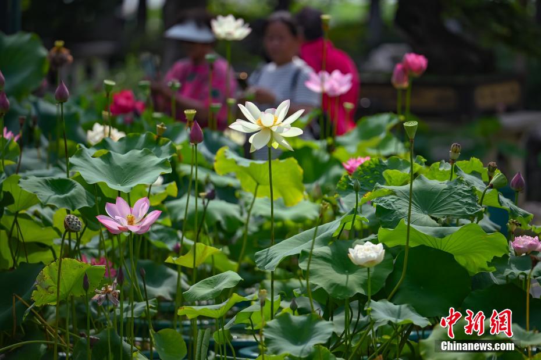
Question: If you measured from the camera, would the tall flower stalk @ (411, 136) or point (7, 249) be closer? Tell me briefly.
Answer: Pretty sure it's the tall flower stalk @ (411, 136).

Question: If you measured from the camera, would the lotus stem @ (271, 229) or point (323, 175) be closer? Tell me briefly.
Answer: Pretty sure it's the lotus stem @ (271, 229).

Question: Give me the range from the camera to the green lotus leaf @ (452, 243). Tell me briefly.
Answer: It's roughly 301 centimeters from the lens.

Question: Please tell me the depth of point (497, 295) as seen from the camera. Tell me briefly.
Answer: I'd estimate 297 centimeters.

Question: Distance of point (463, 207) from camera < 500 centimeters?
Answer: Yes

